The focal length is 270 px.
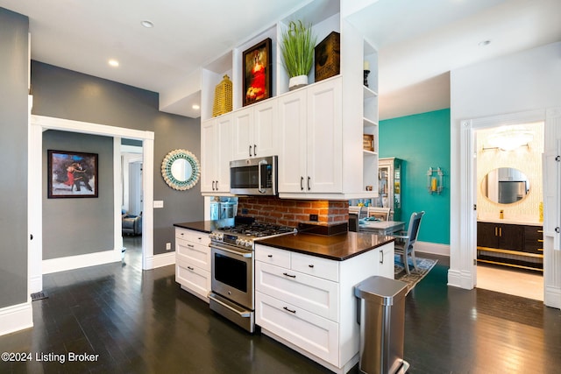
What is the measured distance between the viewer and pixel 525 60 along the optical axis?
3.35 meters

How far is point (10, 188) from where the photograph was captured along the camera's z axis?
262 centimetres

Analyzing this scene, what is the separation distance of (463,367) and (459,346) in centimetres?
32

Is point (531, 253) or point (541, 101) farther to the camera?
point (531, 253)

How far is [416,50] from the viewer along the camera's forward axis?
3.35 meters

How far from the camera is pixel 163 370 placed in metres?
2.03

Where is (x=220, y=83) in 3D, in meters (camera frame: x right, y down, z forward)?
(-0.84, -1.45, 3.72)

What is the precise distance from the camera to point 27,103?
8.92 feet

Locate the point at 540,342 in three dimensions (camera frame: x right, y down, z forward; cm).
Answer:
(235, 141, 240)

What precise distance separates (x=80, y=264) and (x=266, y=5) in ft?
16.5

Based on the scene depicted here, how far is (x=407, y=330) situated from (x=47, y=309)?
12.9 ft

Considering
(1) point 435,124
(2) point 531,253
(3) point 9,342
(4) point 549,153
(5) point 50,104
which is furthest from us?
(1) point 435,124

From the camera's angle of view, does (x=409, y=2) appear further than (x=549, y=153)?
No

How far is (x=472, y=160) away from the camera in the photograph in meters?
3.76

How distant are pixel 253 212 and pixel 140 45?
99.6 inches

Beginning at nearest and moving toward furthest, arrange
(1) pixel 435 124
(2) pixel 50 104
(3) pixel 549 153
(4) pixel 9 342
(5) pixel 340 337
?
(5) pixel 340 337 < (4) pixel 9 342 < (3) pixel 549 153 < (2) pixel 50 104 < (1) pixel 435 124

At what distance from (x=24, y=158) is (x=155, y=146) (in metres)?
2.16

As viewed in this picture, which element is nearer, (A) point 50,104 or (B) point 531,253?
(A) point 50,104

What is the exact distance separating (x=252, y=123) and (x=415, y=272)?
358cm

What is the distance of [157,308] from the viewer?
3072mm

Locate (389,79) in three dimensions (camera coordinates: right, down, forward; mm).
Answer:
(1727, -1707, 4195)

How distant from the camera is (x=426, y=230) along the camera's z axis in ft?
19.1

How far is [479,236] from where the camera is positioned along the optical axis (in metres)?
5.04
